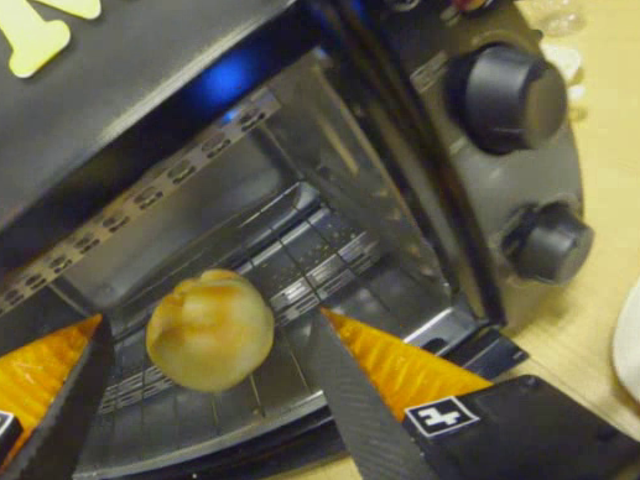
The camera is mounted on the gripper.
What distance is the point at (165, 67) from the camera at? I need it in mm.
481 mm
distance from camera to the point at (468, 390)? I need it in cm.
9.8 cm
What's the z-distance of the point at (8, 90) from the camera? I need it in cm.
40.3 cm
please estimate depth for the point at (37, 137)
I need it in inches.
17.7 in
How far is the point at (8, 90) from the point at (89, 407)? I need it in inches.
22.4 in
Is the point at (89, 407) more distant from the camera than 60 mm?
Yep
